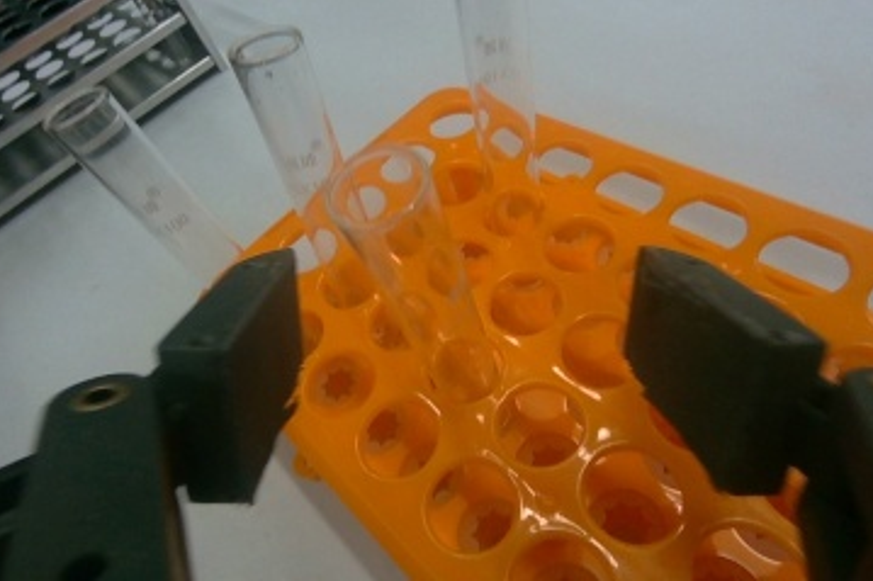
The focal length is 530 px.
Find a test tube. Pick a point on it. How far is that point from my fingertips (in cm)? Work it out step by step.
Where the fingertips would meet: pixel (468, 320), depth ≈ 11.2 cm
Test tube: pixel (88, 125), depth ≈ 10.8 cm
Forward = object depth - fingertip depth = 10.8 - 11.2 = -0.4 cm
Right of the fingertips ≈ -7.9 cm
Down from the fingertips ≈ -4.0 cm
Straight-line distance = √(forward² + right² + down²) = √((-0.4)² + (-7.9)² + (-4.0)²) = 8.9 cm
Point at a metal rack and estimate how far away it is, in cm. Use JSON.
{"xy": [27, 49], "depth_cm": 28.2}
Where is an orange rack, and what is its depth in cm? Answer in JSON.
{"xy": [536, 482], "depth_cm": 10.7}
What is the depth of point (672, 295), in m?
0.08
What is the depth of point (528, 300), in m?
0.14
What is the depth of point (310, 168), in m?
0.12
